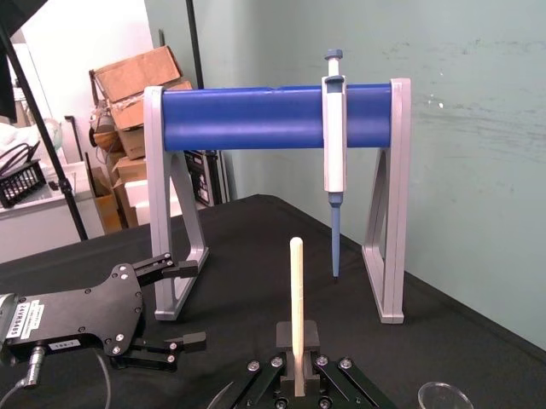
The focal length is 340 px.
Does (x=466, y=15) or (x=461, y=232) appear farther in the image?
(x=461, y=232)

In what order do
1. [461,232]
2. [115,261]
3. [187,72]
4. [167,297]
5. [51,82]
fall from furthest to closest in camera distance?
[51,82] → [187,72] → [461,232] → [115,261] → [167,297]

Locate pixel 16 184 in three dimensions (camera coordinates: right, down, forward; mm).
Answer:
(-789, -77, 1010)

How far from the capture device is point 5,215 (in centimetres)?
96.1

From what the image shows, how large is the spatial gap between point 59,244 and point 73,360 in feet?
2.696

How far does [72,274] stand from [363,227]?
716 mm

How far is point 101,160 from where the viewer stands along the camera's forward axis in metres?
2.303

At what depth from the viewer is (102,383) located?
35.0 centimetres

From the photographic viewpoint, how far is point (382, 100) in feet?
1.191

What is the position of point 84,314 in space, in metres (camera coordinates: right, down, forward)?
(-0.157, 0.086, 0.273)

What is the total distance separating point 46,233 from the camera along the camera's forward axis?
1029 millimetres

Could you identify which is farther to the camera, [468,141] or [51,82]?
[51,82]

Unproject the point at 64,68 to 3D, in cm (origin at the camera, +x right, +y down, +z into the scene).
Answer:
(-132.9, -88.8, 208.6)

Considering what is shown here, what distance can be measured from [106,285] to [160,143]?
169mm

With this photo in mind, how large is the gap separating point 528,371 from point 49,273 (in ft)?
2.143

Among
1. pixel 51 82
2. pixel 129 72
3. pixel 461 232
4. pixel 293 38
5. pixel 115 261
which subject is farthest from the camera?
pixel 51 82

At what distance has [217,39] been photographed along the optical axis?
1425 millimetres

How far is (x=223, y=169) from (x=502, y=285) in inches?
50.60

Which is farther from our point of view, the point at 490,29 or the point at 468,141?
the point at 468,141

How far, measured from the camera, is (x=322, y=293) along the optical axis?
46.6 centimetres

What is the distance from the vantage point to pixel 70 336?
0.857ft

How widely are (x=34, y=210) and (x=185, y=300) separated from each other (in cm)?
80.3

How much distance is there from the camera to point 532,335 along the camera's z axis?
0.636 m
